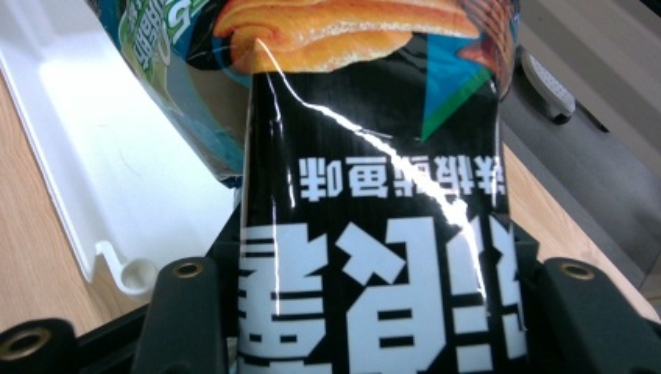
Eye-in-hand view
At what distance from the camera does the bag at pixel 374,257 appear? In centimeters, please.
6.1 cm

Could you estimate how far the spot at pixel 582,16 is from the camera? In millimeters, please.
1110 mm

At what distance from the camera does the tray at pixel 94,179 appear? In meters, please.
0.267 m

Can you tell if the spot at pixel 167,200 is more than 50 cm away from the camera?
nope

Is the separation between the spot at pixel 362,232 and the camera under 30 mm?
nope

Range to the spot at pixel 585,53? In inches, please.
45.1 in

